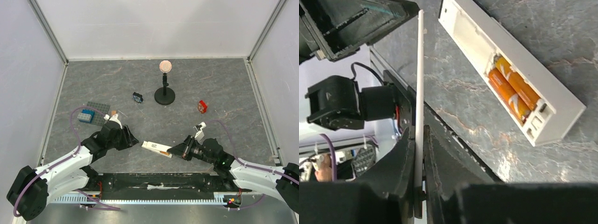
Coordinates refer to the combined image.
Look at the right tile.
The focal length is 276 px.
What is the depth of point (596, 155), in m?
0.14
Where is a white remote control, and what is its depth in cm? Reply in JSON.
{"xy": [562, 109], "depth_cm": 13.8}
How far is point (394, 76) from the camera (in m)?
0.54
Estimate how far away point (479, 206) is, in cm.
3.2
